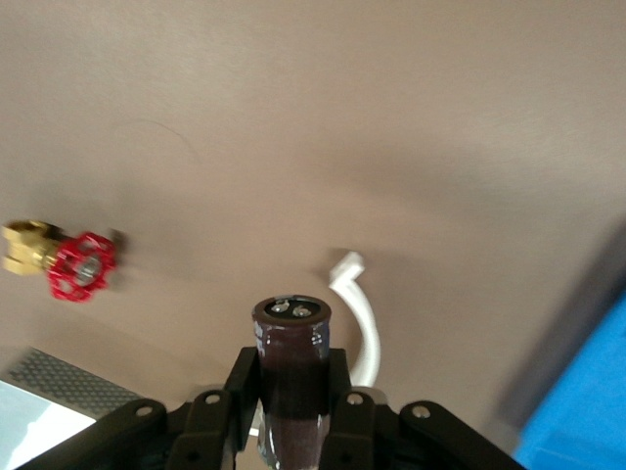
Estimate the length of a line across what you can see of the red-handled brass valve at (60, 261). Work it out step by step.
Real size ≈ 7.4 cm
Endpoints: (6, 252), (112, 271)
Apparent size = √((112 − 6)² + (271 − 252)²) = 108 px
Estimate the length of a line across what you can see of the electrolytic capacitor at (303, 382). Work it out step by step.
Real size ≈ 2.4 cm
Endpoints: (261, 382), (328, 382)
Apparent size = 328 − 261 = 67 px
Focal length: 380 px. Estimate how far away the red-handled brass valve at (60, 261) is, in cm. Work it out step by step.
Depth = focal length × real size / apparent size = 380 × 7.4 / 108 = 26.0 cm
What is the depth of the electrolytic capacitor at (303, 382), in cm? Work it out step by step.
Depth = focal length × real size / apparent size = 380 × 2.4 / 67 = 13.6 cm
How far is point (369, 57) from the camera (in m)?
0.248
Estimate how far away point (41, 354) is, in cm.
32.0
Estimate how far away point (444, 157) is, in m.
0.268
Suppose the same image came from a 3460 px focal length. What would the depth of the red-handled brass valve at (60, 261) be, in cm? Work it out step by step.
Depth = focal length × real size / apparent size = 3460 × 7.4 / 108 = 237.1 cm
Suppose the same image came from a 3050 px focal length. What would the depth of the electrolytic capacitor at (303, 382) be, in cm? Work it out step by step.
Depth = focal length × real size / apparent size = 3050 × 2.4 / 67 = 109.3 cm
